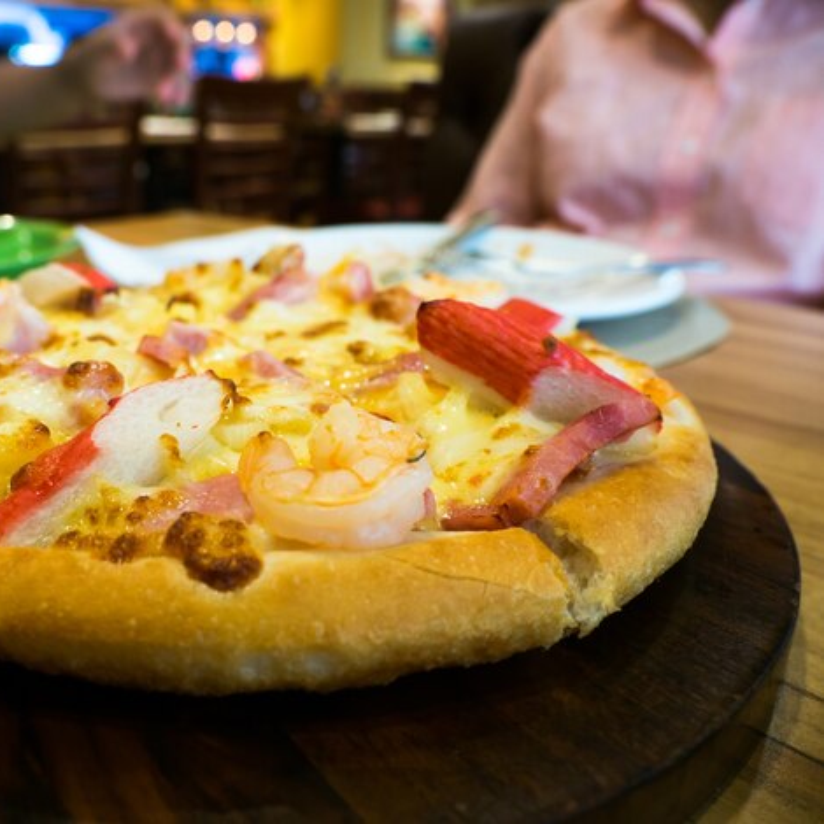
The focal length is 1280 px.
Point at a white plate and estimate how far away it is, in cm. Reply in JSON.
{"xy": [414, 244], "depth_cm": 57.5}
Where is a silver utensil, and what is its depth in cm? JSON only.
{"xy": [589, 267], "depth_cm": 51.9}
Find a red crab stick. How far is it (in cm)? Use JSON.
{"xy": [107, 456], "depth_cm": 26.7}
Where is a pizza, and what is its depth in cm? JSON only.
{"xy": [239, 475], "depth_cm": 26.5}
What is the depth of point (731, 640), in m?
0.249
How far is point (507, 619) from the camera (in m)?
0.238
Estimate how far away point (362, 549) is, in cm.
24.6
